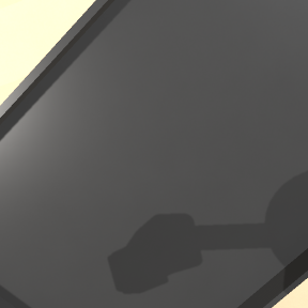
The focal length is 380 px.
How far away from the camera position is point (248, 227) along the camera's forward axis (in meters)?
0.191

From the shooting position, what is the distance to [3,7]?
166 millimetres

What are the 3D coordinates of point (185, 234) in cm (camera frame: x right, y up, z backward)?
(1.6, -4.0, -19.2)

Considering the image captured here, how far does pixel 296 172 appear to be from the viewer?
0.597 feet

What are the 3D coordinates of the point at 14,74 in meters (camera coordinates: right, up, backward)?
(-0.061, 0.035, -0.174)

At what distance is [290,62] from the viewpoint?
0.168m

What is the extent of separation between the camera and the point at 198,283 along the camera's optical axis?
0.656ft

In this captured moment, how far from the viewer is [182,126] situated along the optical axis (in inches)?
6.95

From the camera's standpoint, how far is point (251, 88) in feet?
0.561

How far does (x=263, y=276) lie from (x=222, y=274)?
22mm

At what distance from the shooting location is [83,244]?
0.194 m

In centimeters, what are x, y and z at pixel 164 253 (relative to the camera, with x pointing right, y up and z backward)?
(0.5, -5.1, -19.5)

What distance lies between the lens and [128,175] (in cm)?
18.4
